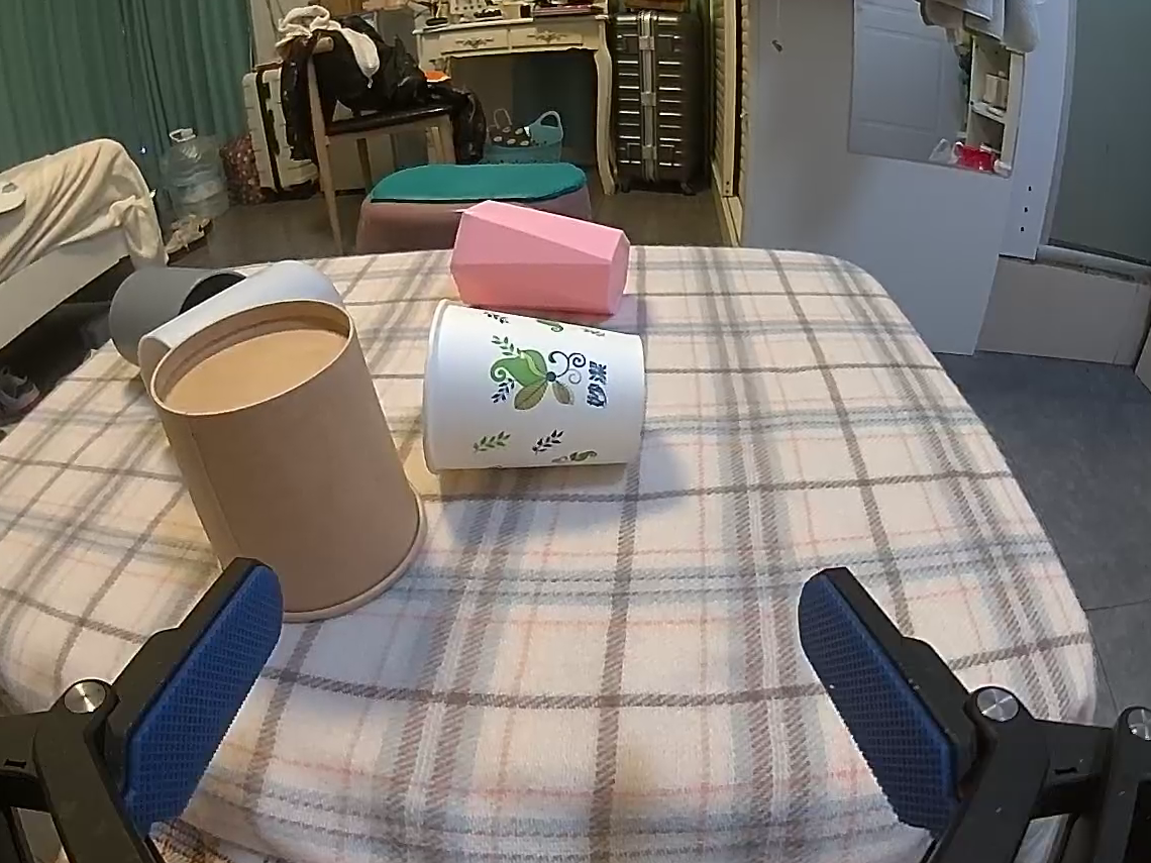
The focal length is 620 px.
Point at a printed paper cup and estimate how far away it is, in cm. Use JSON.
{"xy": [518, 390], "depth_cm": 22.6}
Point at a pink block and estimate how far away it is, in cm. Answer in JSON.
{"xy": [518, 257], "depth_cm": 35.6}
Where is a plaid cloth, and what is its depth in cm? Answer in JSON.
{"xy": [580, 736], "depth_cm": 16.0}
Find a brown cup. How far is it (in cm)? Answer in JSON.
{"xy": [282, 444], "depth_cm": 17.0}
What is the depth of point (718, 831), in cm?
13.4
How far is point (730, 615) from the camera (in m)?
0.192
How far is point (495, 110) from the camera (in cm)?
240.3
